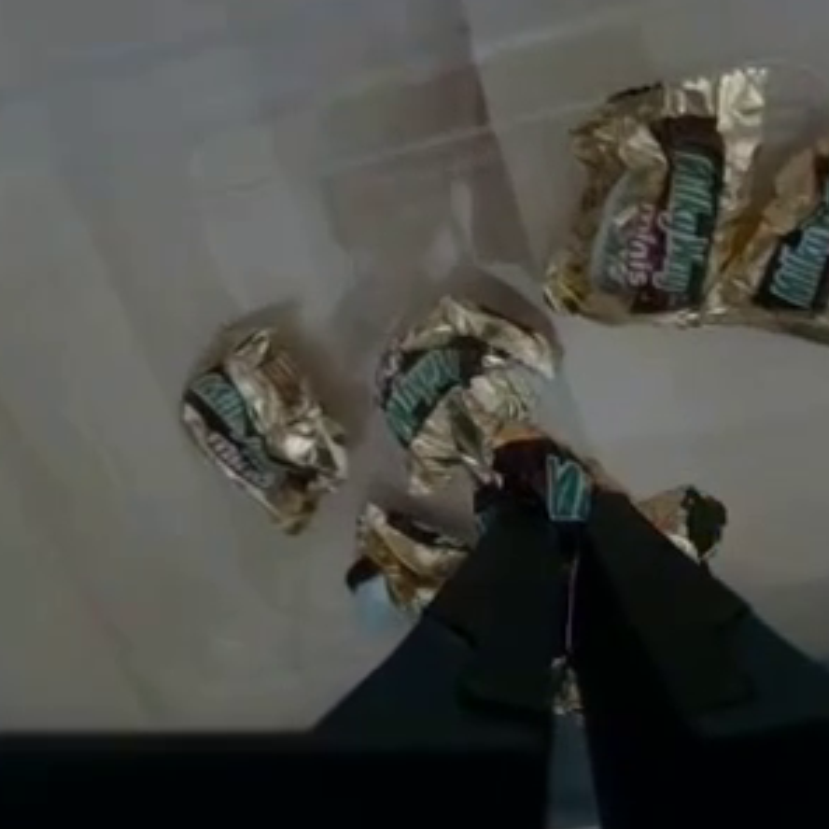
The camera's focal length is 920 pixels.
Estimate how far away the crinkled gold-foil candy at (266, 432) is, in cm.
20.3
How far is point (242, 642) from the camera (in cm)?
23.7
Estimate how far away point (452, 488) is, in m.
0.210
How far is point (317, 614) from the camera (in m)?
0.231
